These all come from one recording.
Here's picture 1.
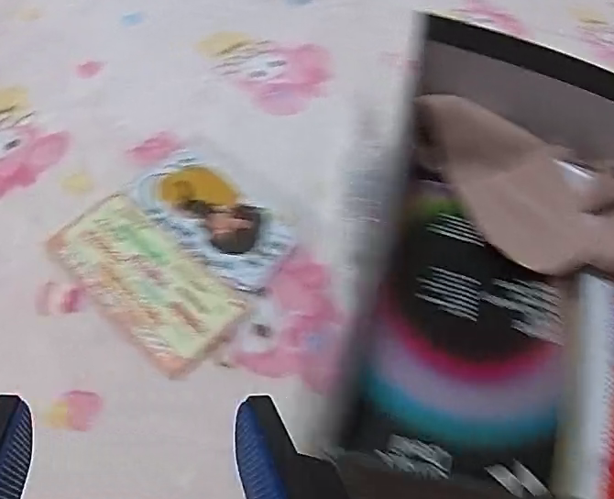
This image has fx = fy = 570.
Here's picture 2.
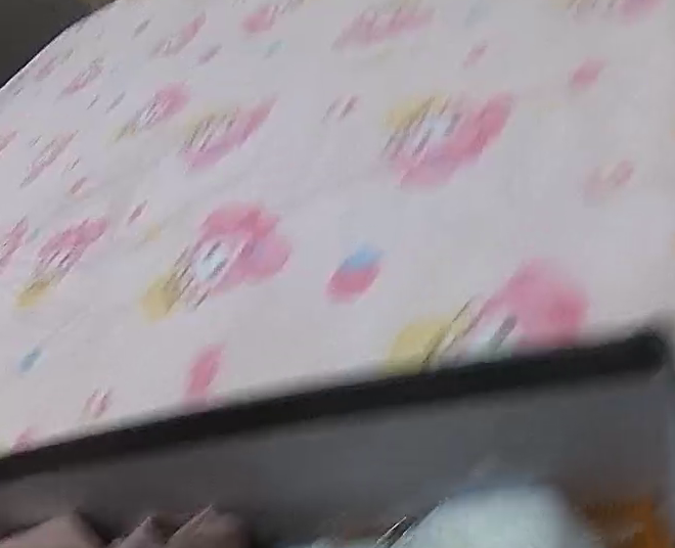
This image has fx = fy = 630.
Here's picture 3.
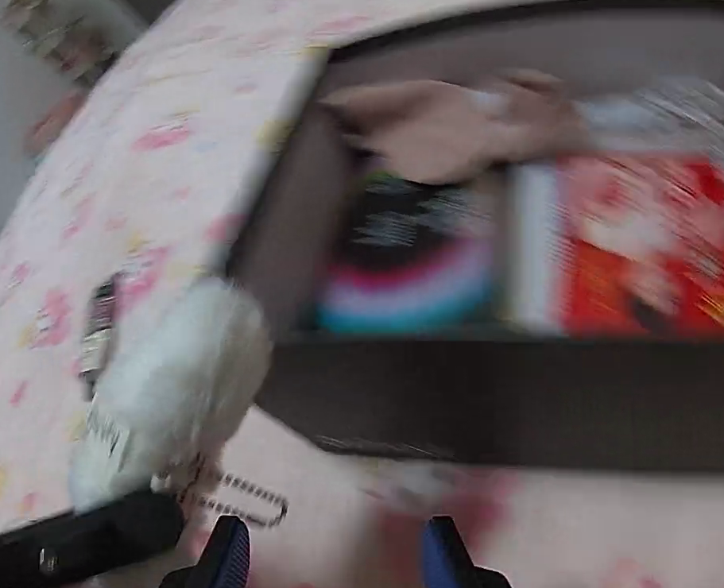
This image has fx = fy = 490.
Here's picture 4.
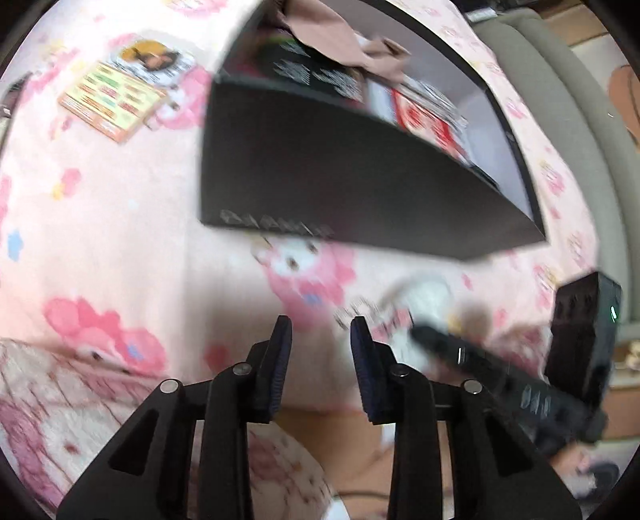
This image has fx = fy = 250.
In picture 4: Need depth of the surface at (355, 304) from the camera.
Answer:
about 18.4 cm
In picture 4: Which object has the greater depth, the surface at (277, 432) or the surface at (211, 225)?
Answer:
the surface at (211, 225)
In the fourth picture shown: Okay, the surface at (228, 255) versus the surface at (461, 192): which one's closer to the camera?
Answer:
the surface at (461, 192)
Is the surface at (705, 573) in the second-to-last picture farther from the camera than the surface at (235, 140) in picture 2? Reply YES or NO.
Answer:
NO
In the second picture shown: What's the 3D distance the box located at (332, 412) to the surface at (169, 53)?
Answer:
about 66.0 cm
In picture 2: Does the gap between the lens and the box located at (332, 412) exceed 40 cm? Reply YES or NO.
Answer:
NO
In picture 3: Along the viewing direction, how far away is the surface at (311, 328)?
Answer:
about 25.0 cm
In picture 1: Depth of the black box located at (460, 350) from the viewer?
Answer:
about 22.8 cm
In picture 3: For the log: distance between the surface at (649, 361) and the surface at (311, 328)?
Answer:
about 17.0 cm
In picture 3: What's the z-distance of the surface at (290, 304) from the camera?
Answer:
about 25.1 cm
